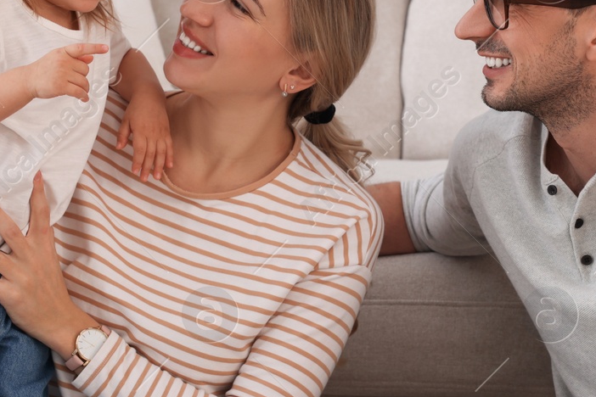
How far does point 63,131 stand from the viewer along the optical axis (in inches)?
49.4

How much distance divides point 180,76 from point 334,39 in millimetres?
170

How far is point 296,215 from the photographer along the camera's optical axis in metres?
1.31

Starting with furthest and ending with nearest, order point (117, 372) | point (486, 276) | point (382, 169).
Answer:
point (382, 169) → point (486, 276) → point (117, 372)

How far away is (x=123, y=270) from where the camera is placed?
1277 mm

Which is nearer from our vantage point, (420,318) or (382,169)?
(420,318)

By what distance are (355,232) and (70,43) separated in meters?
0.35

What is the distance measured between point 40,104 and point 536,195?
523mm

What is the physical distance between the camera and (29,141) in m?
1.24

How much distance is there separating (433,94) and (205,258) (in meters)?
0.95

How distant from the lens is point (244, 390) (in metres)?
1.22

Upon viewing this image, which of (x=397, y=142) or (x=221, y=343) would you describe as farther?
(x=397, y=142)

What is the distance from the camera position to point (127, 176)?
134 centimetres

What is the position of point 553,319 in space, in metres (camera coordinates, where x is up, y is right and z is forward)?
(-0.13, 0.27, 1.30)

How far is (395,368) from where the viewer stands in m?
1.58

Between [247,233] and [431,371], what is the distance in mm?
396

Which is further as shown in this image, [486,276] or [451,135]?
[451,135]

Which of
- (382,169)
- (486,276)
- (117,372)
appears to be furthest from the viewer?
(382,169)

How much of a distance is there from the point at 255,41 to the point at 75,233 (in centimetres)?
27

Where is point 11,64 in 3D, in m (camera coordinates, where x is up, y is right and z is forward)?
(0.13, -0.28, 1.21)

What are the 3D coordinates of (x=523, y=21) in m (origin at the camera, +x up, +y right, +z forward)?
(0.18, 0.23, 1.26)

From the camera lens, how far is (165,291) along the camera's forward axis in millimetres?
1270

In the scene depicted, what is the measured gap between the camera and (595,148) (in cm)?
128
